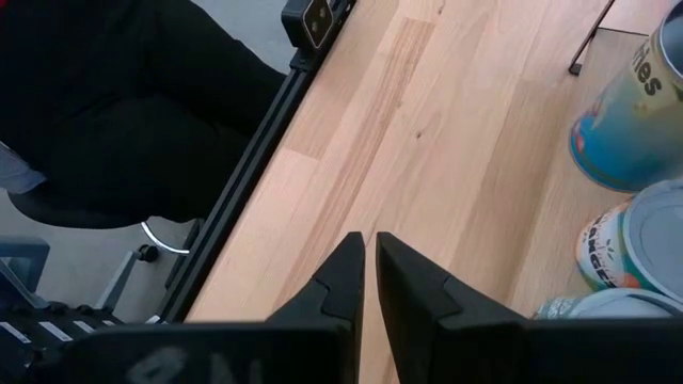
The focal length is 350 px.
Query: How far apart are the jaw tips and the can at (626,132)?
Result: roughly 179mm
